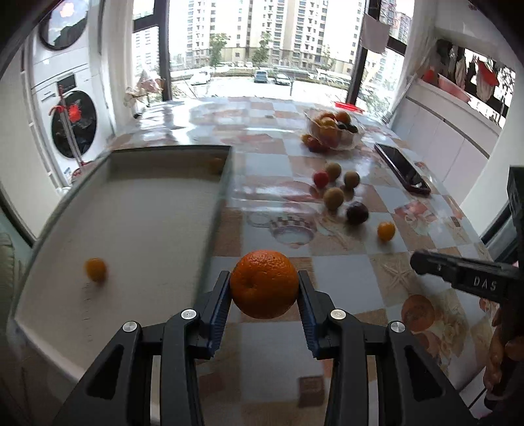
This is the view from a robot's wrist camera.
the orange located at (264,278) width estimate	3.5 cm
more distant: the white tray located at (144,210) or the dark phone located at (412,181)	The dark phone
